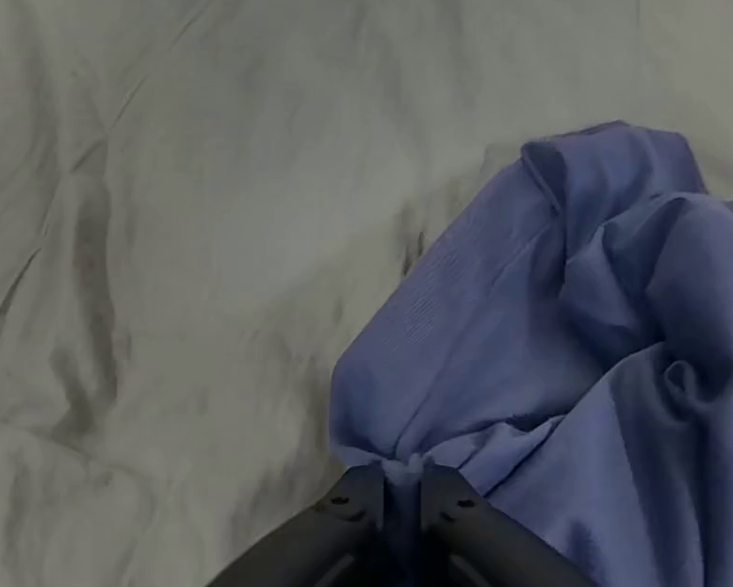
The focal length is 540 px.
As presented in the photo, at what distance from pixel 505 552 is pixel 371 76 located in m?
0.25

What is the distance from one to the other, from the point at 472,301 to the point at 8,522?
177 millimetres

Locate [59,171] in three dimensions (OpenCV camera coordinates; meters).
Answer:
(-0.140, -0.052, 0.214)

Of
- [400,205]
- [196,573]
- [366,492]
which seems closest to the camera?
[366,492]

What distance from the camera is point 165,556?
15.3 centimetres

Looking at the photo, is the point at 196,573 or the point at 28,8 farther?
the point at 28,8

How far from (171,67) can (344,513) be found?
9.73 inches

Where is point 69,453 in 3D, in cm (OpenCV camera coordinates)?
(-10.2, 5.6, 16.2)

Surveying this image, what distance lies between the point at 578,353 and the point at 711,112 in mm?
269

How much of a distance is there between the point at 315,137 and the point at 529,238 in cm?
11.3

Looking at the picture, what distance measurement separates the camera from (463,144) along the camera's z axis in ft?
0.83

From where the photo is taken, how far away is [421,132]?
0.25 metres

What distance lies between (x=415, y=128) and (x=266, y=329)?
0.13m

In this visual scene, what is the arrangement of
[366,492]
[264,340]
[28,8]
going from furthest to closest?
1. [28,8]
2. [264,340]
3. [366,492]

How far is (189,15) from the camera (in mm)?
278

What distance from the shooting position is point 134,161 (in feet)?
0.73

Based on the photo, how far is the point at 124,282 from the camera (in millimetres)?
195

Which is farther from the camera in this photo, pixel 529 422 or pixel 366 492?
pixel 529 422

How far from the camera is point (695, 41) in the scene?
365 millimetres

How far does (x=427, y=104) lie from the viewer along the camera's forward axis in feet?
0.87

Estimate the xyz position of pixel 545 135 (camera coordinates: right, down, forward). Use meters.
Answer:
(0.096, -0.084, 0.268)

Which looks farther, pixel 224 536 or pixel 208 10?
pixel 208 10

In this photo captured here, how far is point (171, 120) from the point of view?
0.774 feet
